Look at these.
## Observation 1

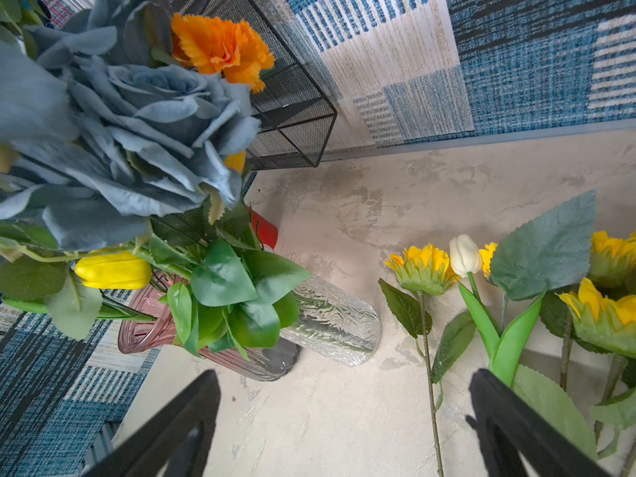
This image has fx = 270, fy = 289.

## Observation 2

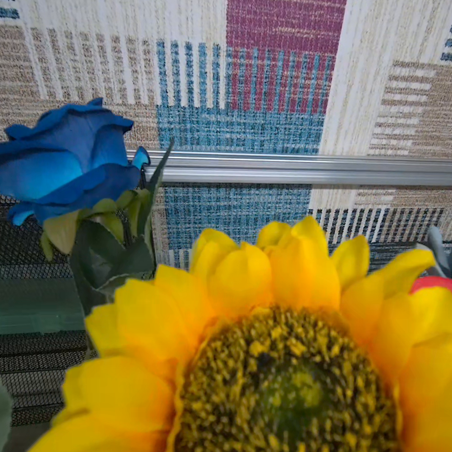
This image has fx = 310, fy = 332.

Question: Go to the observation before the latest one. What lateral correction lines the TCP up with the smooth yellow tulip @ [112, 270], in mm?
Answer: 173 to the left

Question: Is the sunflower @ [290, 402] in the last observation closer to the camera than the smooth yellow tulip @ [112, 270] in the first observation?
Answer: yep

